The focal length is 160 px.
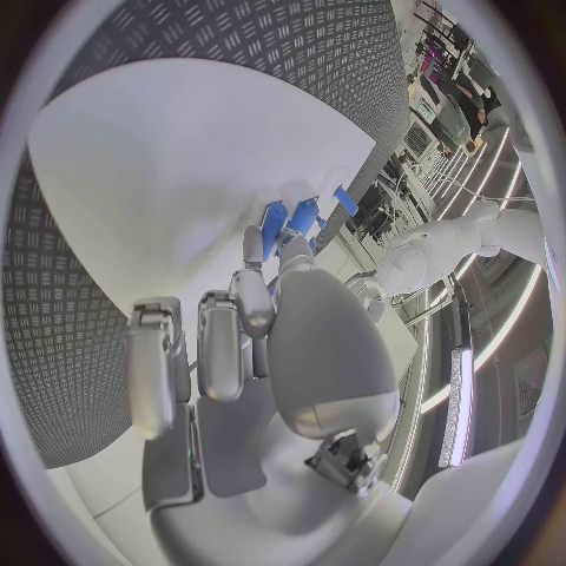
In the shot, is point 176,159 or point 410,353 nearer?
point 176,159

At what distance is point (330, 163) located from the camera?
159mm

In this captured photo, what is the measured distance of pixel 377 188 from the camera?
4.675 feet

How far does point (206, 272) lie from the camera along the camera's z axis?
0.134 meters

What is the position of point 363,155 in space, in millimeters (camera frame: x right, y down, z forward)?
(152, -179, 220)

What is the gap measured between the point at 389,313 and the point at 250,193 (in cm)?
143.0

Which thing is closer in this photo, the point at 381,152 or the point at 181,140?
the point at 181,140

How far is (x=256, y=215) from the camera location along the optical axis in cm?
11.8

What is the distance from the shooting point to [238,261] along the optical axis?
16.5 cm

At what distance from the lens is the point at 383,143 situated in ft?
0.870

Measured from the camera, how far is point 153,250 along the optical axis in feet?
0.243

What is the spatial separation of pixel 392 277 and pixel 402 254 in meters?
0.049

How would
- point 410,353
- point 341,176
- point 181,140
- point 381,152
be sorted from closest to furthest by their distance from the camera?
point 181,140 < point 341,176 < point 381,152 < point 410,353

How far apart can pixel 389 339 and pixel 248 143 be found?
4.835 ft

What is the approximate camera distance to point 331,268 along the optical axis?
1.415 metres

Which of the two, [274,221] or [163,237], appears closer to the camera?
[163,237]

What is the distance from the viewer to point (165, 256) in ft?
0.276

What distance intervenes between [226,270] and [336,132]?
0.159 m

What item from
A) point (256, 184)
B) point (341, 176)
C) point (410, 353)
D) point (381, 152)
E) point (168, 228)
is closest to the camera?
point (168, 228)

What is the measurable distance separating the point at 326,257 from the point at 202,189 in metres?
1.428

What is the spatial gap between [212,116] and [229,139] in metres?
0.015

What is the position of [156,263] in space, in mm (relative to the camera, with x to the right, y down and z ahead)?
(-75, -9, 81)

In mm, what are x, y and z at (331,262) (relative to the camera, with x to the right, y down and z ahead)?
(502, -147, 1407)
